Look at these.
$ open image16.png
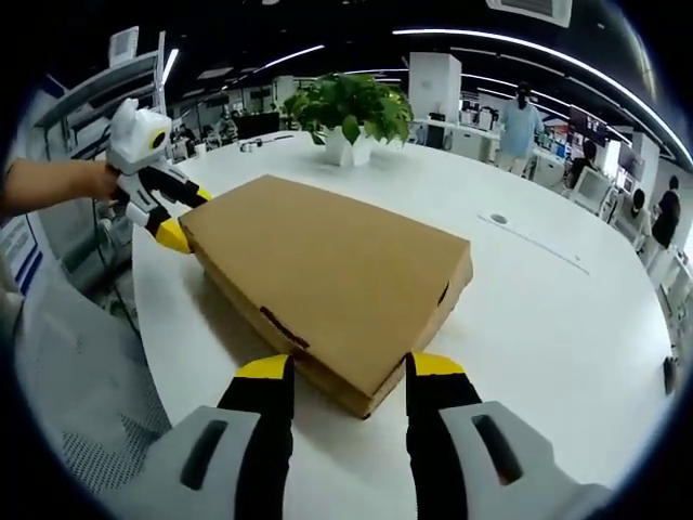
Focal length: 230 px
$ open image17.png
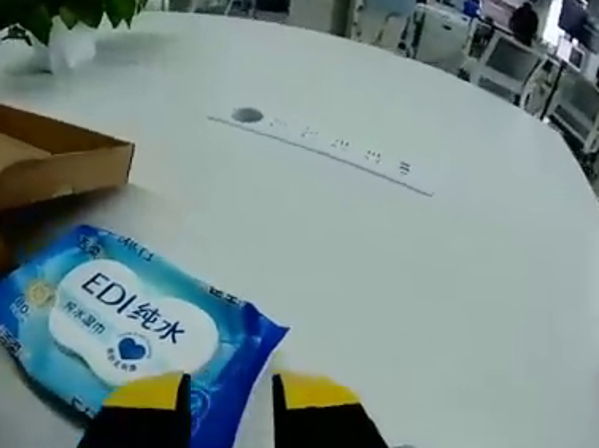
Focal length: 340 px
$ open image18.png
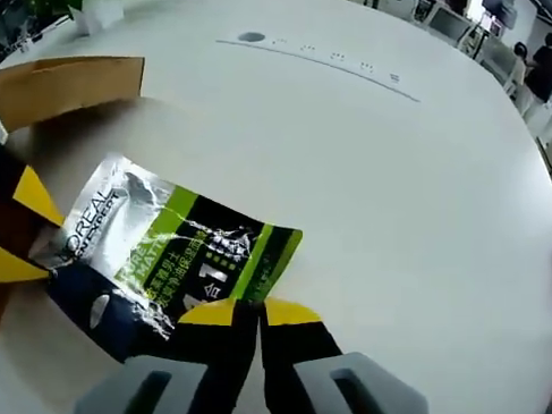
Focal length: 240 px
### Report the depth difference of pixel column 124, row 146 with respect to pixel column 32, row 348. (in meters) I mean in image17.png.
Just about 0.122 metres.

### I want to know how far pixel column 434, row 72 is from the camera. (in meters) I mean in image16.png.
3.687 metres or so.

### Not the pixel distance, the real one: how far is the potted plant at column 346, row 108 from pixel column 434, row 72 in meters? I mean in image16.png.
It's about 5.366 metres.

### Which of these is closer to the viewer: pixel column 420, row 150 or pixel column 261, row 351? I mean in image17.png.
Pixel column 261, row 351 is closer.

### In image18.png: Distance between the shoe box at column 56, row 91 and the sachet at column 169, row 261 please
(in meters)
Approximately 0.141 metres.

